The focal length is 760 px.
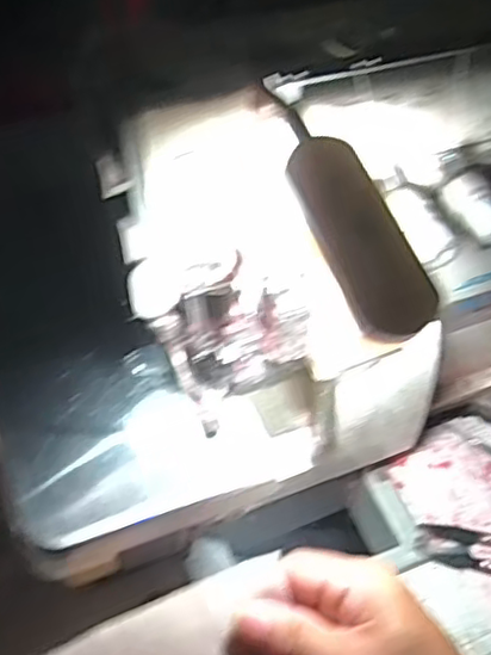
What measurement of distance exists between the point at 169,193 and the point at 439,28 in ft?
1.864

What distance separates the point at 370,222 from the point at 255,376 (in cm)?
13.4

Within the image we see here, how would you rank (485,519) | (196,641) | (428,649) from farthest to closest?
1. (485,519)
2. (196,641)
3. (428,649)

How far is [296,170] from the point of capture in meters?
0.266

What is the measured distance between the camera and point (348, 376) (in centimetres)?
37.3

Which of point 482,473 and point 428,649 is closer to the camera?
point 428,649

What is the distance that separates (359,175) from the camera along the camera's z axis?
0.268m

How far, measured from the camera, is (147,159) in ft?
0.918

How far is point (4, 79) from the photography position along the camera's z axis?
1434 millimetres

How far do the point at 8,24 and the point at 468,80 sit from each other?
1275mm

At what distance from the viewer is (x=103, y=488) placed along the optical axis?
32.5 cm

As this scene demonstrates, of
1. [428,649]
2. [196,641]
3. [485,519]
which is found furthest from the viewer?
[485,519]

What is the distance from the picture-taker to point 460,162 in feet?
1.088

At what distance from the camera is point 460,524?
1.432 ft

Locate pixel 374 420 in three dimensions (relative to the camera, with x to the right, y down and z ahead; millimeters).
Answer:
(70, 50, 408)

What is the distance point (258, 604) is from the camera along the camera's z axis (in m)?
0.309

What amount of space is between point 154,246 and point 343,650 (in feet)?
0.550

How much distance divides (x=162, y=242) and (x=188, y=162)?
0.033 meters

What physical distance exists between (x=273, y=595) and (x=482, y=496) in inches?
7.38

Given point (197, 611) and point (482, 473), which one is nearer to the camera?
point (197, 611)

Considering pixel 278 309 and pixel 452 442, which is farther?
pixel 452 442

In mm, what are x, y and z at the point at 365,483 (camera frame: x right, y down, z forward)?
(71, 93, 451)

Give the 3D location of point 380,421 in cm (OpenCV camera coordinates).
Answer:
(7.3, 5.1, 41.0)
